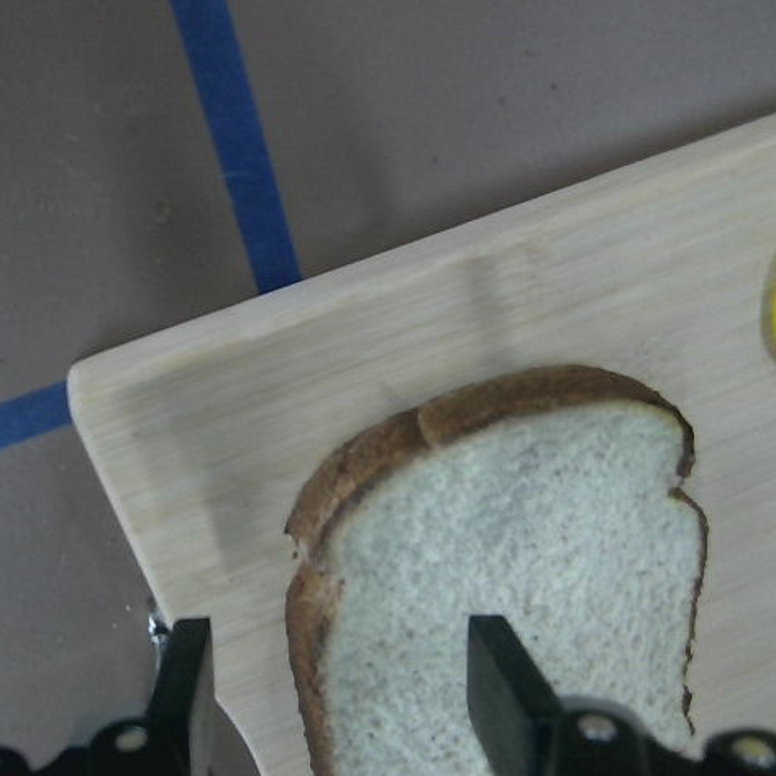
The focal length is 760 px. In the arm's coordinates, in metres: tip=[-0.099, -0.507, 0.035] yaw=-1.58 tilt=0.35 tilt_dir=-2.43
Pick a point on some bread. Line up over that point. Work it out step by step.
Bread: at (520, 497)
Spot straight below the gripper: (325, 627)
Offset right in the picture ≈ 0.045 m
Offset up in the picture ≈ 0.025 m
Picture right, in the arm's axes = (cos(yaw), sin(yaw)) = (cos(-1.58), sin(-1.58)) = (-0.009, -1.000)
Picture up, in the arm's axes = (-sin(yaw), cos(yaw)) = (1.000, -0.009)
Move = offset right × picture right + offset up × picture up = 0.045 × (-0.009, -1.000) + 0.025 × (1.000, -0.009) = (0.025, -0.045) m
Goal = tip + move = (-0.099, -0.507) + (0.025, -0.045) = (-0.074, -0.552) m
Distance to move = √(0.025² + (-0.045)²) = 0.051 m
Lined up before the move (within 0.02 m)? 0.051 ≥ 0.02, so no
